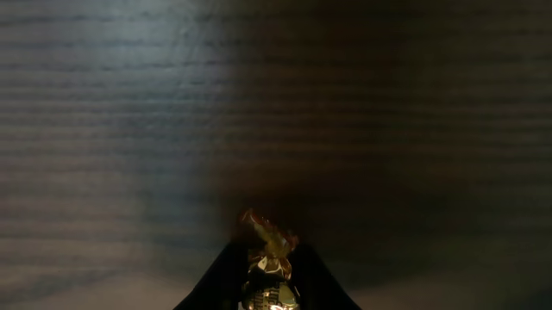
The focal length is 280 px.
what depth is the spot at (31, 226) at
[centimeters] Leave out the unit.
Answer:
9.4
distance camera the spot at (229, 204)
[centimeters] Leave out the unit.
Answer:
9.2
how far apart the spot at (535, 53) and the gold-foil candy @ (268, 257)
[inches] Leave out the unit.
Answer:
3.7
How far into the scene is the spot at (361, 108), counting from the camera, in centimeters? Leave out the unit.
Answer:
8.0
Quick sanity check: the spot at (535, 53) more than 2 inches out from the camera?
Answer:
yes
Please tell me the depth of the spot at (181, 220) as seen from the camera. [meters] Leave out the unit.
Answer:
0.094
